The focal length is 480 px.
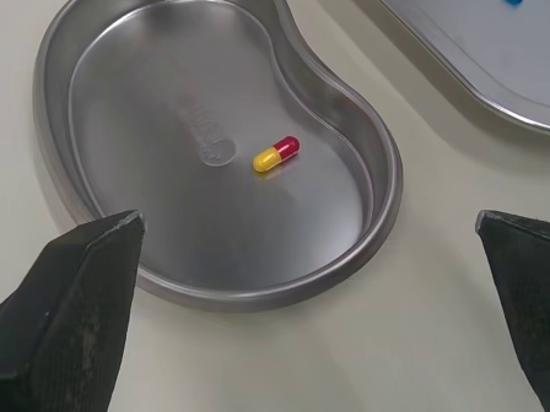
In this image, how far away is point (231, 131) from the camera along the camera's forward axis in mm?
204

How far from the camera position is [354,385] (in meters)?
0.160

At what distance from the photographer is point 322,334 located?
16.8cm

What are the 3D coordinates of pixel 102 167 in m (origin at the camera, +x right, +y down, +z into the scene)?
(-0.070, -0.016, 0.195)

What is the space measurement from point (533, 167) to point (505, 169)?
1.2cm

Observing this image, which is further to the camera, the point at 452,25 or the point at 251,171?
the point at 452,25

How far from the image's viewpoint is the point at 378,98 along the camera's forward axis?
0.697ft

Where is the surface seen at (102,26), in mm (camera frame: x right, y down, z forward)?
(-82, -86, 225)

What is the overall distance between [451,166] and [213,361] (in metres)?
0.118

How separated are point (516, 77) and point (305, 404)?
16.7 centimetres

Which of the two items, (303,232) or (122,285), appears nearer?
(122,285)

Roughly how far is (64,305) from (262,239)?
0.119 m

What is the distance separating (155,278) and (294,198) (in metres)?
0.064

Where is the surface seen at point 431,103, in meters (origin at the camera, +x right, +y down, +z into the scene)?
(0.068, -0.045, 0.210)

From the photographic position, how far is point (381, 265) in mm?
178

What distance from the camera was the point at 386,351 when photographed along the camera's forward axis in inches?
6.50

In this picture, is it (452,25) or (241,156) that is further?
(452,25)

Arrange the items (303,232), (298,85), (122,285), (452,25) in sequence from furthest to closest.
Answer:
(452,25)
(298,85)
(303,232)
(122,285)

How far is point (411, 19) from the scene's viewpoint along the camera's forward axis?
0.657ft

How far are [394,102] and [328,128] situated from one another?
3.4cm

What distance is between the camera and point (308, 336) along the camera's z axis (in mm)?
167

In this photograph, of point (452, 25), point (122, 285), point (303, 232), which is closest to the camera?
point (122, 285)

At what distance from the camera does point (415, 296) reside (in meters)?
0.173
